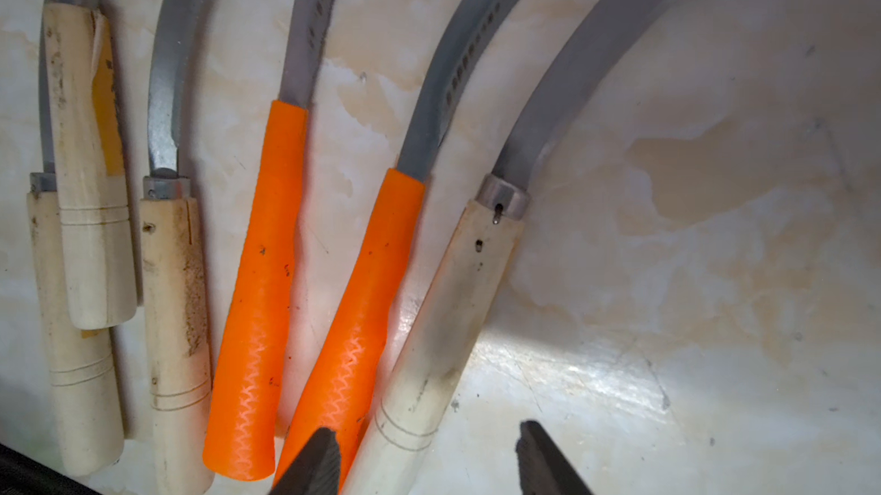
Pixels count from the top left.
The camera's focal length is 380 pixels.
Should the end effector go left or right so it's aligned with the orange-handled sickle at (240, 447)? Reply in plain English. To reach the orange-handled sickle at (240, 447), the hand has to go left.
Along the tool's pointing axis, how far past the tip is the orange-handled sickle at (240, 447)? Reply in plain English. The forward offset of the orange-handled sickle at (240, 447) from the gripper's fingertips along the approach axis is 0.04 m.
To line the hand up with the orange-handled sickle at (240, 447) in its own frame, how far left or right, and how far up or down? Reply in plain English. The sideways and vertical offset from the gripper's axis to the orange-handled sickle at (240, 447) is 0.08 m left and 0.06 m down.
